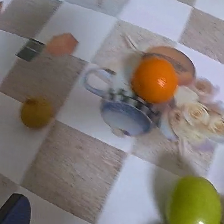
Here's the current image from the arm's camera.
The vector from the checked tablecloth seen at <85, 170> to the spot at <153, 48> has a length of 130 millimeters.
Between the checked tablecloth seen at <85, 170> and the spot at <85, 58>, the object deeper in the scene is the spot at <85, 58>.
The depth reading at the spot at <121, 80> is 209 millimeters.
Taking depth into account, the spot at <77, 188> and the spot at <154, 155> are 65 millimeters apart.
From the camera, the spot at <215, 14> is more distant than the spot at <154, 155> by 63 millimeters.
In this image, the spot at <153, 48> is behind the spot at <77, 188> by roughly 51 millimeters.
